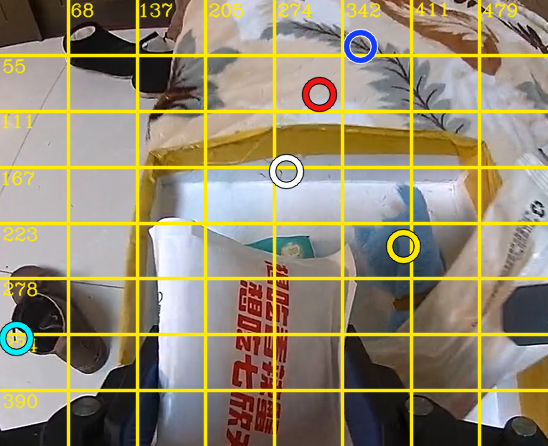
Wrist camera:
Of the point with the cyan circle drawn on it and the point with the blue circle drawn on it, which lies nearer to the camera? The point with the blue circle drawn on it, by the look of it.
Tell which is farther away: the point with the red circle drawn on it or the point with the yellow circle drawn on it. Farther: the point with the red circle drawn on it
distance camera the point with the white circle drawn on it It's about 20.2 centimetres away.
